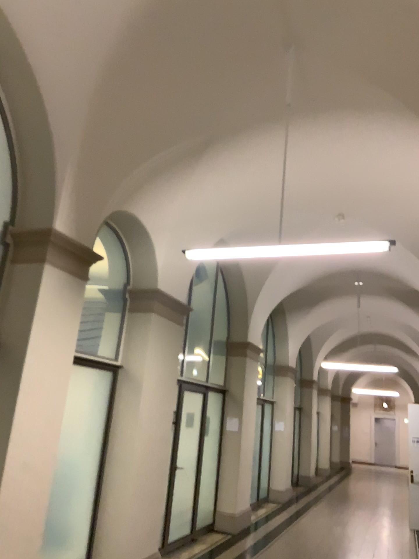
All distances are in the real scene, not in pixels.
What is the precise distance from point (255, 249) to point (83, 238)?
4.88ft

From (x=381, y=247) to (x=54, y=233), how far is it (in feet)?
8.08

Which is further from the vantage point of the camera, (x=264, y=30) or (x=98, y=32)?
(x=264, y=30)

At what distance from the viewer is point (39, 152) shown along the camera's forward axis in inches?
145

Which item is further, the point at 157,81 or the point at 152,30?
the point at 157,81

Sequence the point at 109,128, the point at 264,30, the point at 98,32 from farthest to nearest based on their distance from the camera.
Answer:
the point at 109,128, the point at 264,30, the point at 98,32

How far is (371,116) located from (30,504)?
14.2 ft

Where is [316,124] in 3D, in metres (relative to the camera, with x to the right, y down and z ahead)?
(1.10, -1.52, 4.77)

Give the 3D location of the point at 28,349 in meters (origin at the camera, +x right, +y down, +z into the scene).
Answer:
(-1.33, 0.56, 3.47)

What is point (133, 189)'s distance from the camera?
4.64 metres

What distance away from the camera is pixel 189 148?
187 inches

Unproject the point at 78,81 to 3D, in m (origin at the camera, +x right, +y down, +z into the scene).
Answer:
(-0.99, -1.46, 3.56)

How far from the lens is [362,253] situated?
3.28m

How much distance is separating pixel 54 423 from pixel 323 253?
2.37m

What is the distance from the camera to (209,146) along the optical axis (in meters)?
4.84

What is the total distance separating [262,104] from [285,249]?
5.91 feet

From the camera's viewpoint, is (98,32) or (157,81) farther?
(157,81)

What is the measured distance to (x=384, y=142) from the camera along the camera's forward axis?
15.1ft

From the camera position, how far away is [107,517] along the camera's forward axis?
4684mm

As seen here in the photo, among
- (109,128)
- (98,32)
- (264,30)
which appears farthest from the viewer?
(109,128)

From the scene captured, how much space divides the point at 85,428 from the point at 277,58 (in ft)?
12.7

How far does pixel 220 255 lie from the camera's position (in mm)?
3691

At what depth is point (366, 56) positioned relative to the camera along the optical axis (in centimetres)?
377
